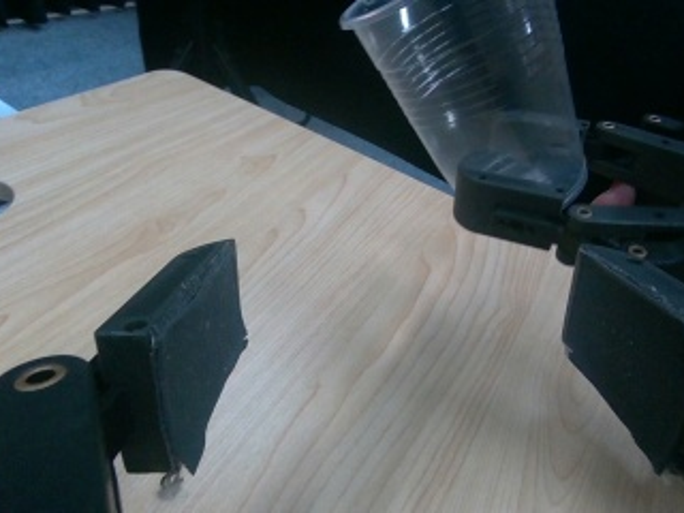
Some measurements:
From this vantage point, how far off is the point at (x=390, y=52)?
Roughly 14.2 cm

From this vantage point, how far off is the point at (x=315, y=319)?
Roughly 28.2 cm

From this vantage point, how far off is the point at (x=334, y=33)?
Roughly 125.5 cm

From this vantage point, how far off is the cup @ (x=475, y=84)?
Roughly 14.4 cm

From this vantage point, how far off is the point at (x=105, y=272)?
Roughly 28.5 cm

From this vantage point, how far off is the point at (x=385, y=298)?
Roughly 30.4 cm

